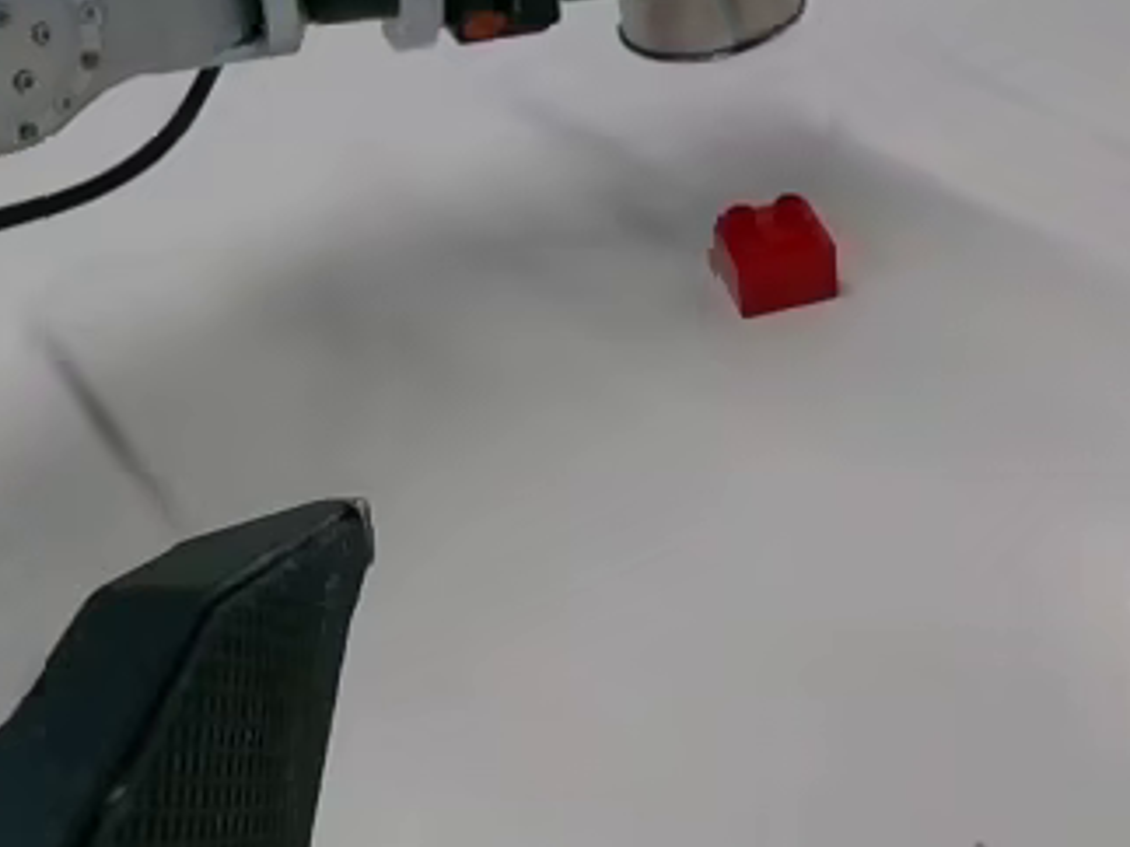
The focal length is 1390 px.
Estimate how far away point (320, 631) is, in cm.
9.2
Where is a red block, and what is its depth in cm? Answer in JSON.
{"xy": [778, 253], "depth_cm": 40.6}
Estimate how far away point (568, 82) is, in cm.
53.5
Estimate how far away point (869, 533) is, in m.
0.341
